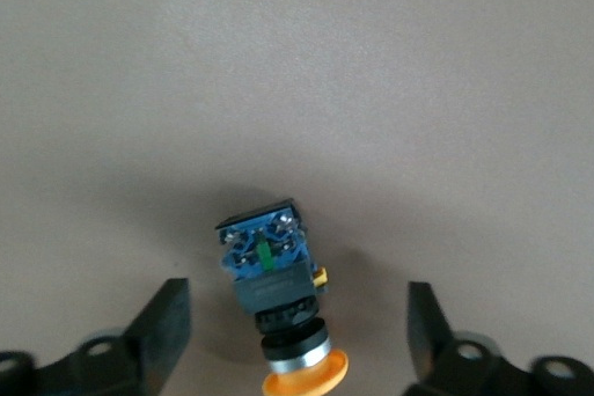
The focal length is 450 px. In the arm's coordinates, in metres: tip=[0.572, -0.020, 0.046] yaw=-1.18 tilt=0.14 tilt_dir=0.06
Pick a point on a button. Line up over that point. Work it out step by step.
Button: pixel (272, 302)
Where the gripper would land: (303, 279)
Offset right in the image ≈ -0.013 m
Offset up in the image ≈ -0.010 m
Image right, in the arm's axes = (cos(yaw), sin(yaw)) = (cos(-1.18), sin(-1.18)) = (0.381, -0.925)
Image up, in the arm's axes = (-sin(yaw), cos(yaw)) = (0.925, 0.381)
Move = offset right × image right + offset up × image up = -0.013 × (0.381, -0.925) + (-0.010) × (0.925, 0.381) = (-0.014, 0.008) m
Target = tip + move = (0.572, -0.020) + (-0.014, 0.008) = (0.558, -0.012) m
Length of the move = √((-0.014)² + 0.008²) = 0.016 m
Lined up already (within 0.02 m)? 0.016 < 0.02, so yes
